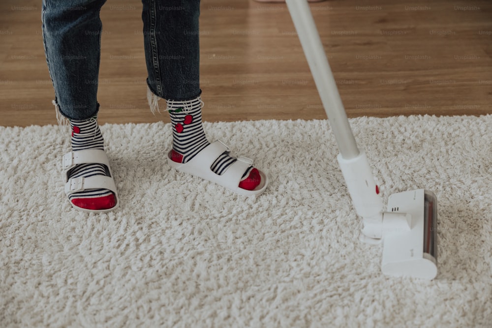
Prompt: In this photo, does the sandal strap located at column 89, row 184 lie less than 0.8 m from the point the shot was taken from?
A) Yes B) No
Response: B

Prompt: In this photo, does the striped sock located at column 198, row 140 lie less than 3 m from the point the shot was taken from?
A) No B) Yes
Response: B

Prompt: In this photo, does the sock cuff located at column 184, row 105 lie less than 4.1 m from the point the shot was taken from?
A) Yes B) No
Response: A

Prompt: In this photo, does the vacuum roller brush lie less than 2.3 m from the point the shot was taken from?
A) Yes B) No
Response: A

